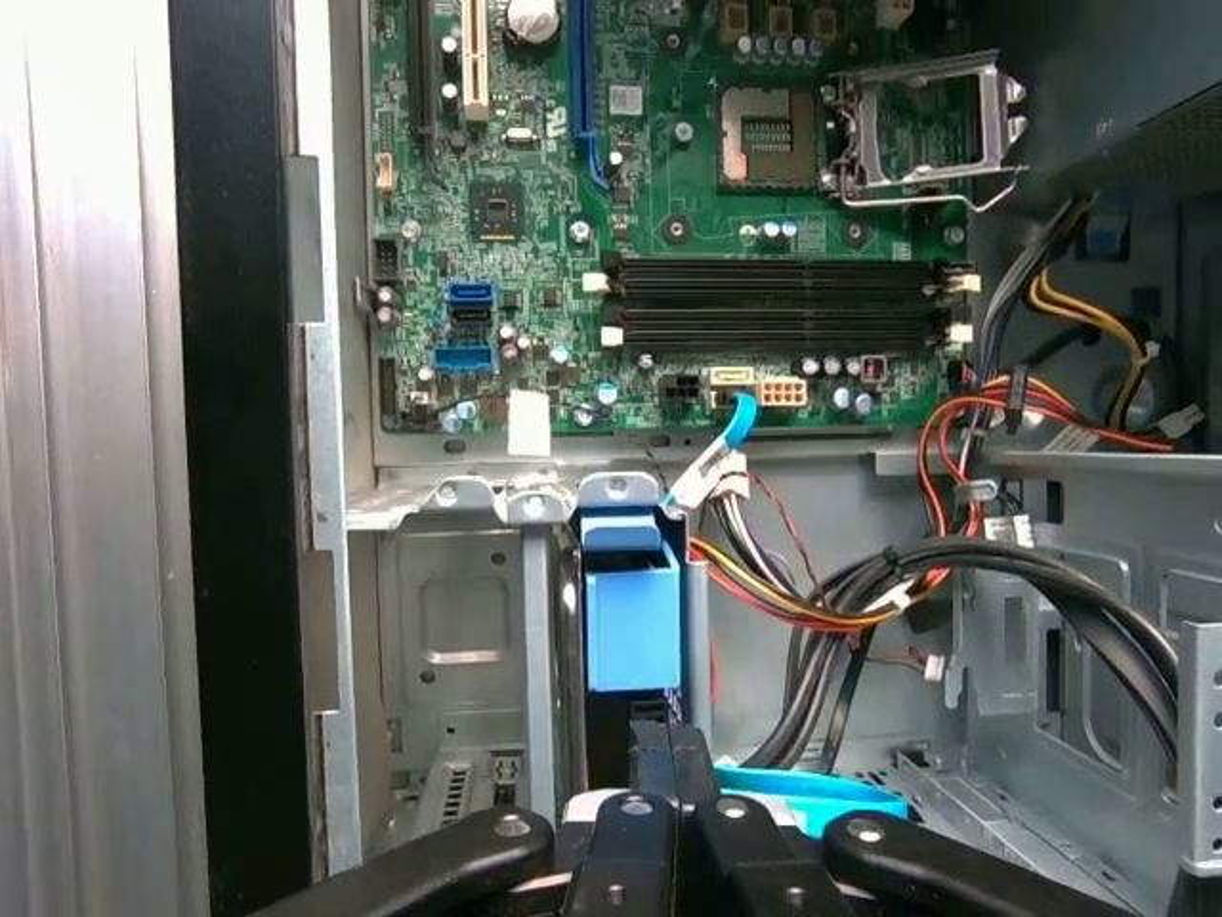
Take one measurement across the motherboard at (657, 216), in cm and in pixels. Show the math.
Real size ≈ 24.9 cm
Endpoints: (371, 216), (965, 216)
Apparent size = 965 - 371 = 594 px
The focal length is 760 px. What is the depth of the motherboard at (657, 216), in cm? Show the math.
Distance from the camera = focal length · real size / apparent size = 760 · 24.9 / 594 = 31.9 cm
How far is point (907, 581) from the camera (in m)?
0.296
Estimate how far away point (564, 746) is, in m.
0.177
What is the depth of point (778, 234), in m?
0.314
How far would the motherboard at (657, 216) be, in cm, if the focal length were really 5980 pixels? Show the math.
Distance from the camera = focal length · real size / apparent size = 5980 · 24.9 / 594 = 250.7 cm
